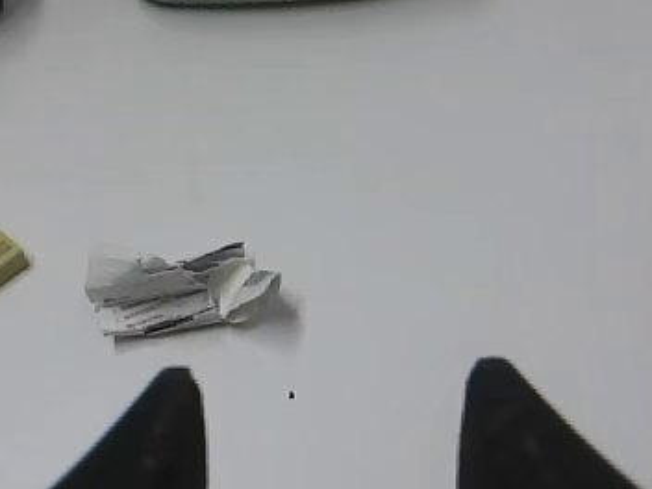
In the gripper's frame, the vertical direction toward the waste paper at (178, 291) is down.
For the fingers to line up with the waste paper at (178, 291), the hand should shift 2.5 inches left.
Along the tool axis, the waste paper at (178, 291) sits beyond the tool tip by 9.7 inches.
